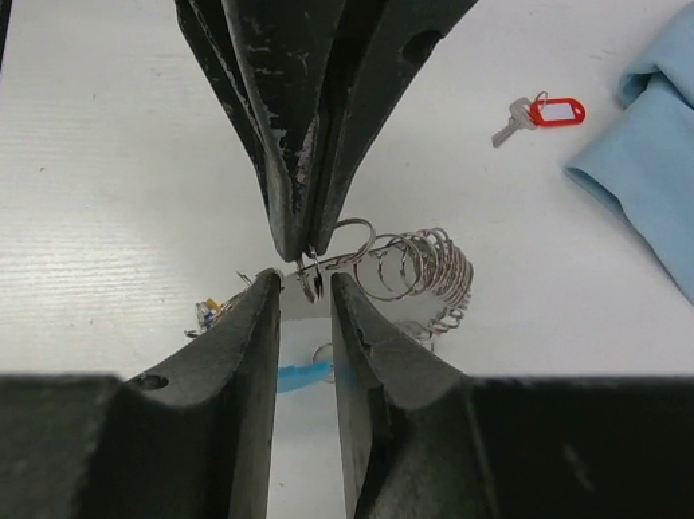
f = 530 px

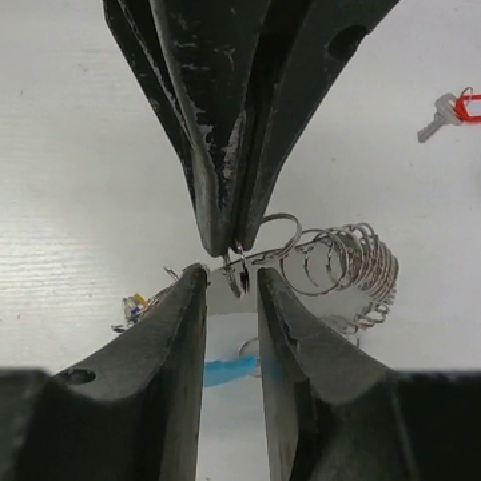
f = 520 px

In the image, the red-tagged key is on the right.
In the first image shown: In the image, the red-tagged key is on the right.
